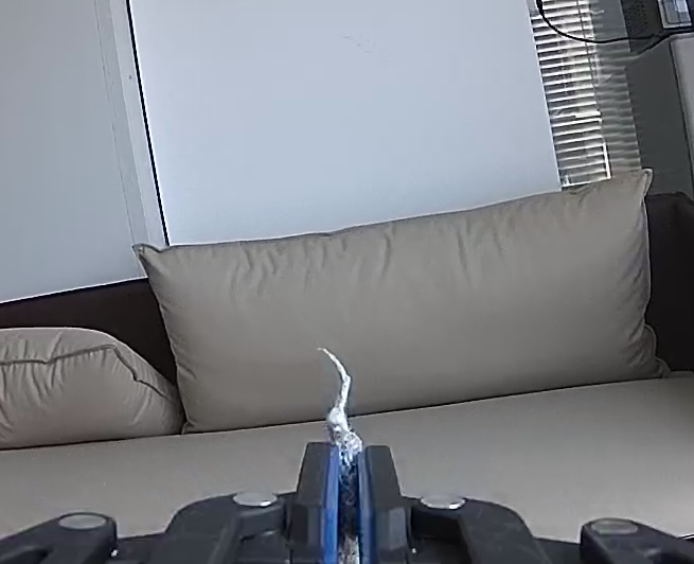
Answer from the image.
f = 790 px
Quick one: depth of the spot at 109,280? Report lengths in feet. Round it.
6 ft
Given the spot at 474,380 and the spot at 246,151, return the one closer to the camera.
the spot at 474,380
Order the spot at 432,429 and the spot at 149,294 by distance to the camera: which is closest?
the spot at 432,429
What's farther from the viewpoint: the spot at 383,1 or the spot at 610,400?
the spot at 383,1
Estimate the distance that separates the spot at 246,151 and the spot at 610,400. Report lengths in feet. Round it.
3 ft
